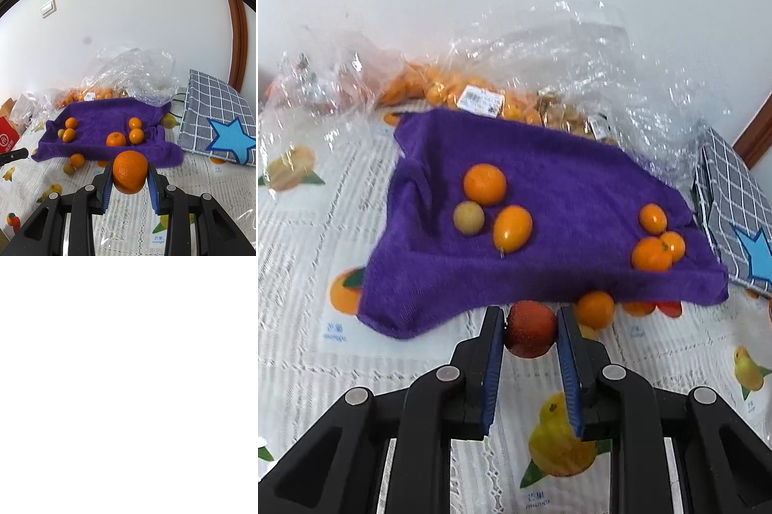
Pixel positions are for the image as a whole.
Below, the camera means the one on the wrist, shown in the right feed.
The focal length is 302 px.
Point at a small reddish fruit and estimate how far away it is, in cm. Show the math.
Position in the image: (531, 328)
Opposite edges: (528, 358), (535, 300)
Size in pixels = sqrt((535 - 528)**2 + (358 - 300)**2) = 58 px
Physical size ~ 2.3 cm
Distance = focal length * physical size / size in pixels = 302 * 2.3 / 58 = 12.0 cm
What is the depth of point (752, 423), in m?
0.212
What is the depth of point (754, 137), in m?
0.558
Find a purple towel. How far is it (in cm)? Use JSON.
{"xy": [558, 203], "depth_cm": 32.1}
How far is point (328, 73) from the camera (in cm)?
25.1
